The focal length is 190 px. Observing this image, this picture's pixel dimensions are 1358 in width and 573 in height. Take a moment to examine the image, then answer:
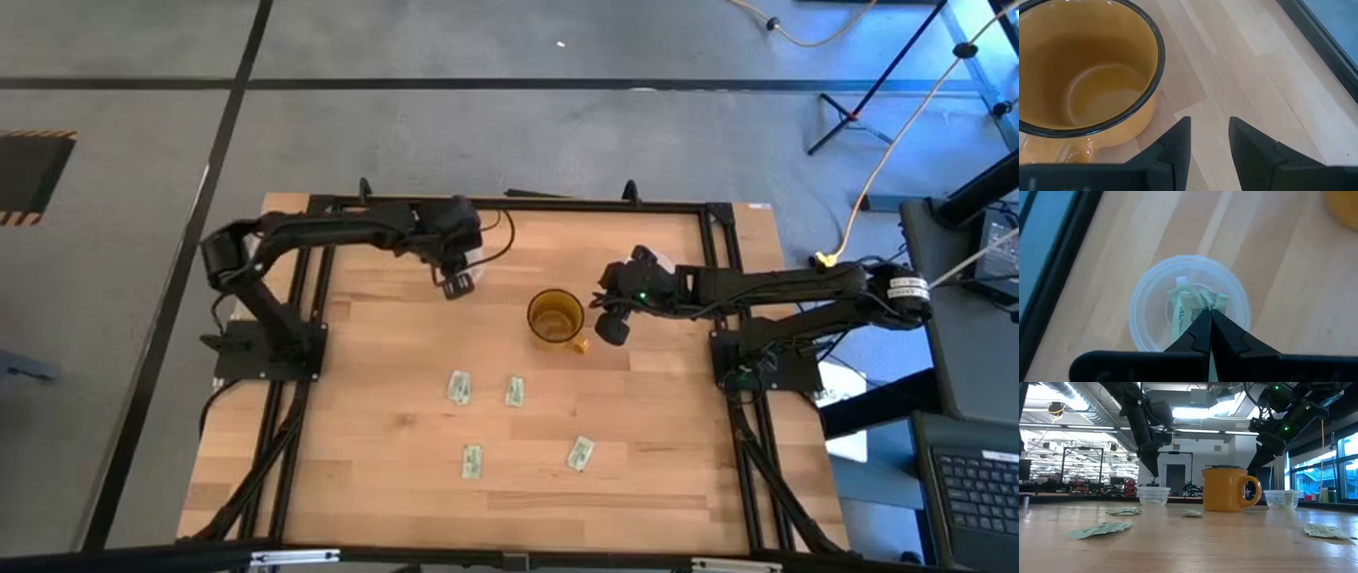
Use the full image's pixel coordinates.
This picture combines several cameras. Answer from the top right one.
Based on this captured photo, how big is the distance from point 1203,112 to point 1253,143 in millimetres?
151

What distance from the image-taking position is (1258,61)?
26.5cm

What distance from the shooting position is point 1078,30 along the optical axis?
164mm

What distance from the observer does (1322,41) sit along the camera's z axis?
279 millimetres

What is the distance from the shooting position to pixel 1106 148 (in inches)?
7.64

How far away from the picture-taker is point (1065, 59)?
17.7 cm

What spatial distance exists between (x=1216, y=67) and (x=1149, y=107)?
0.376 feet

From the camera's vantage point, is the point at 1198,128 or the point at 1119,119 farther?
the point at 1198,128

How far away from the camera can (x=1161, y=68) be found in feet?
0.411

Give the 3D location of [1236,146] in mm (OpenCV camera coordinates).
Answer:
(23, 25, 91)

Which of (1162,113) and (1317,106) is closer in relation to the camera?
(1162,113)

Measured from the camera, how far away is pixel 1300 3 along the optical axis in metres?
0.300

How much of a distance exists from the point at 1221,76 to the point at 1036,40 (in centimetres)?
18.8

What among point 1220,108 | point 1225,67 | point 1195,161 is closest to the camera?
point 1195,161

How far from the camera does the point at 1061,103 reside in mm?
189

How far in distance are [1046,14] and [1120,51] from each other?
67 mm

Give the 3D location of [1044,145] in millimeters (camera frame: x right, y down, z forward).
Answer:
(-91, 31, 119)
